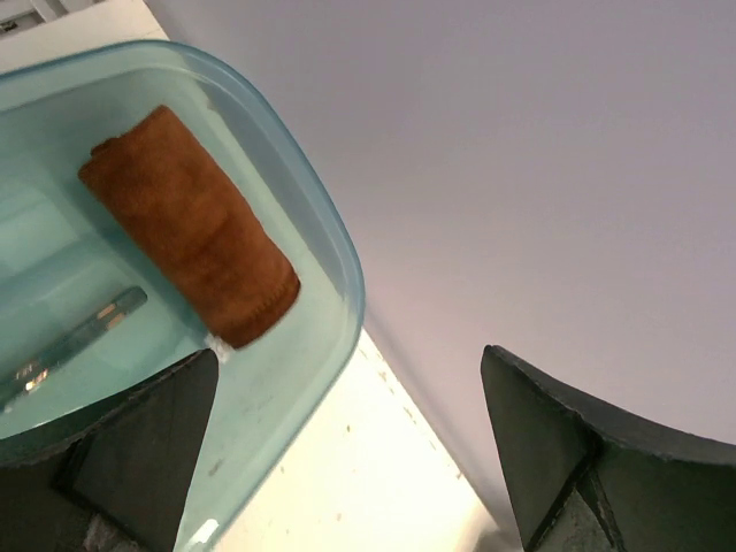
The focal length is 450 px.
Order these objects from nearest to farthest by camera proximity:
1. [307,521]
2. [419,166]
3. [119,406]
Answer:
[119,406] → [419,166] → [307,521]

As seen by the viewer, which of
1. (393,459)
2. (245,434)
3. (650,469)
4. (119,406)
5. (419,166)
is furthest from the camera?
(393,459)

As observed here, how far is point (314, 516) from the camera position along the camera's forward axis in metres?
0.421

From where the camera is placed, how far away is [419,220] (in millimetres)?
351

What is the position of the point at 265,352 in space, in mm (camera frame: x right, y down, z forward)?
(-95, 63, 387)

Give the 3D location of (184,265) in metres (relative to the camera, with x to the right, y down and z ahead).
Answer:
(-0.119, -0.009, 0.278)

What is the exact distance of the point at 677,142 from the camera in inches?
8.69

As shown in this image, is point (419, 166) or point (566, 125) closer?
point (566, 125)

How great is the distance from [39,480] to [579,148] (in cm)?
26.5

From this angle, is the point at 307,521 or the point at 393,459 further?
the point at 393,459

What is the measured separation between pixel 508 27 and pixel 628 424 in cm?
20.9

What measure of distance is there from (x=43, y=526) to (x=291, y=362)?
34.5cm

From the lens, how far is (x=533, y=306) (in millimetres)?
353

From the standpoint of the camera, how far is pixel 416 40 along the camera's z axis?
0.252 metres

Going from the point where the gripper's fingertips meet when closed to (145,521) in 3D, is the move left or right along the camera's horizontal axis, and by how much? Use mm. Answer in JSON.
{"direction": "left", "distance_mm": 43}

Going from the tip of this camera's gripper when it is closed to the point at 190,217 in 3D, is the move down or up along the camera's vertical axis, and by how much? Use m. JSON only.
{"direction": "up", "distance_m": 0.062}

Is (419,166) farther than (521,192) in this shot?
Yes

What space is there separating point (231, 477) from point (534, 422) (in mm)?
324

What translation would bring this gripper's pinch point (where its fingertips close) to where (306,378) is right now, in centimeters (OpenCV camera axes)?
(-5.7, 6.9, 27.4)

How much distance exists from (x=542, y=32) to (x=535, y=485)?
0.683 ft

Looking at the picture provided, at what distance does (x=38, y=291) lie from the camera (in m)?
0.259

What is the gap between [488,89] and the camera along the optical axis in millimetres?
251

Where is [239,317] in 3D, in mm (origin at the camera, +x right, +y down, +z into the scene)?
(-89, 25, 295)

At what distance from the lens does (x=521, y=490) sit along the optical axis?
4.43 inches

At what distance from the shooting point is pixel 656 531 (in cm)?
6.2

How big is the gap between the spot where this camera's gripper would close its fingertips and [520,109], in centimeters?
18.0

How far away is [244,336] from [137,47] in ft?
0.667
